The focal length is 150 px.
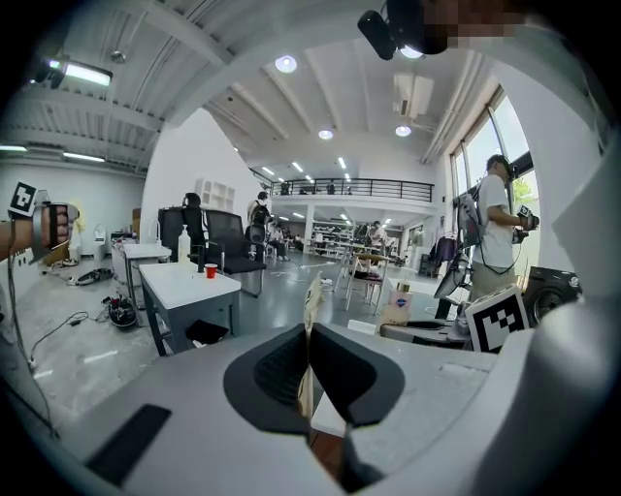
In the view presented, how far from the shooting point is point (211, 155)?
271.6cm

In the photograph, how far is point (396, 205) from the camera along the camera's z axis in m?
4.91

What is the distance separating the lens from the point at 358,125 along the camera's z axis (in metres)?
4.78

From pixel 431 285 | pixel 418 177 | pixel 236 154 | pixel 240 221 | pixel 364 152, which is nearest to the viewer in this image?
pixel 240 221

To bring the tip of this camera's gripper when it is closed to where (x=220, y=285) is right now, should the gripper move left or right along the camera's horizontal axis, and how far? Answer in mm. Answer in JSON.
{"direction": "left", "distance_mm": 493}

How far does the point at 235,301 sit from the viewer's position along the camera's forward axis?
751 mm

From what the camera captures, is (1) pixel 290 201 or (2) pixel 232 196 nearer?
(2) pixel 232 196

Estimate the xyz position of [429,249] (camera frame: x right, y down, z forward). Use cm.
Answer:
(442.2, 1.8, 452.6)

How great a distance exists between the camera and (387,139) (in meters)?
4.70

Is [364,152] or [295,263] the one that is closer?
[295,263]

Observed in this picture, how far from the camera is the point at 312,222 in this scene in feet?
20.77

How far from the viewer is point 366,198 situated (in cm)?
529.8

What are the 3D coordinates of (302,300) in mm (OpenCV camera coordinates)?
(-85, 641, 1749)

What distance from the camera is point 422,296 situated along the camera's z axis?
2.22 meters

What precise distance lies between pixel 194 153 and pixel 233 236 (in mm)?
2561

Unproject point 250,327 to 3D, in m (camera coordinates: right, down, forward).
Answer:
(-0.475, 0.647, 1.068)

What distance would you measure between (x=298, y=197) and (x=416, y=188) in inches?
192.51

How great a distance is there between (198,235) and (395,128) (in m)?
6.96

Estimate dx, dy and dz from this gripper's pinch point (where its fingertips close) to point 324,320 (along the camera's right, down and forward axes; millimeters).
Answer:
(145, 657, 1261)

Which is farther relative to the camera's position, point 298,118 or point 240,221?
point 298,118

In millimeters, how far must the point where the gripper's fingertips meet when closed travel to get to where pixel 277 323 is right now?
1293

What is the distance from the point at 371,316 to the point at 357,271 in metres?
0.54

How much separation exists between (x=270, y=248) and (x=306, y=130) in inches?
224.37

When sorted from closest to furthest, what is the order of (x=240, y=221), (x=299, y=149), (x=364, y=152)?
1. (x=240, y=221)
2. (x=364, y=152)
3. (x=299, y=149)

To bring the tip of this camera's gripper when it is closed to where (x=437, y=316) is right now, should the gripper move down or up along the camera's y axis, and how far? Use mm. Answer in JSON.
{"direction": "down", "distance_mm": 166}

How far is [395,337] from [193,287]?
33.65 inches

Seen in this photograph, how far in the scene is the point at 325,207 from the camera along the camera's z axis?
20.714ft
